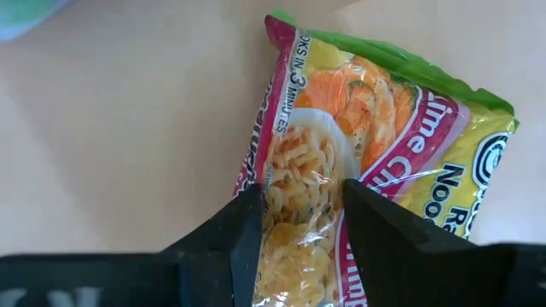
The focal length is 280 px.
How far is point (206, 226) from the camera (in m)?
0.072
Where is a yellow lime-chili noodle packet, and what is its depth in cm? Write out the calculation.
Location: (357, 123)
Edges: (245, 157), (480, 200)
Span in the image = sqrt((480 - 245)^2 + (200 - 157)^2) = 239 px
Physical span ≈ 9.3 cm
Depth = focal length * physical span / span in the image = 280 * 9.3 / 239 = 10.9 cm
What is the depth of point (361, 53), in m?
0.104
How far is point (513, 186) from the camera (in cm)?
14.0
